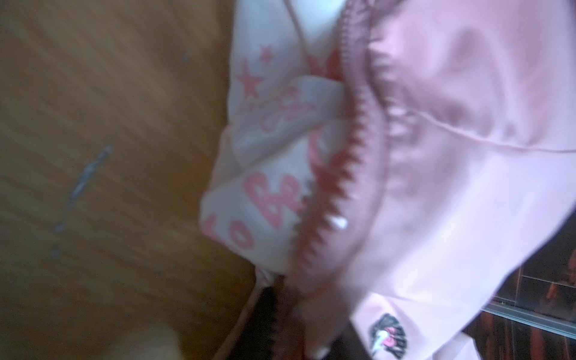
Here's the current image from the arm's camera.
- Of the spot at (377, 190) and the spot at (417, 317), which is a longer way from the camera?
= spot at (417, 317)
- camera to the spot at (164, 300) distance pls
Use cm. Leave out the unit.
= 8.6
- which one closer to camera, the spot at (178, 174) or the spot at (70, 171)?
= spot at (70, 171)
